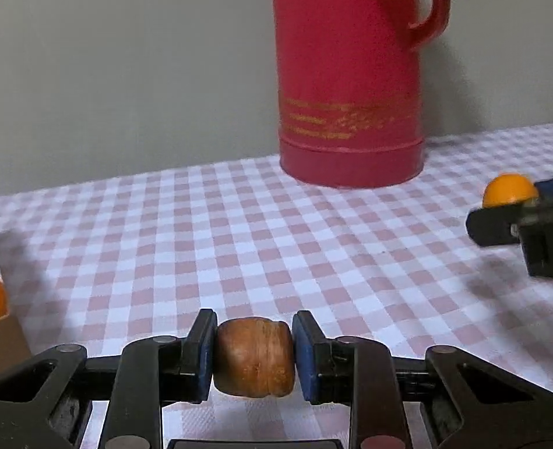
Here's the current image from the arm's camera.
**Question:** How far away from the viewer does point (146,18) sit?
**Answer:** 17.1 inches

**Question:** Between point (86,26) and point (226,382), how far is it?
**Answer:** 17.6 inches

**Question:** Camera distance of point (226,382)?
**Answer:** 5.1 inches

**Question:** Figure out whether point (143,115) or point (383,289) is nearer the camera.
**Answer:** point (383,289)

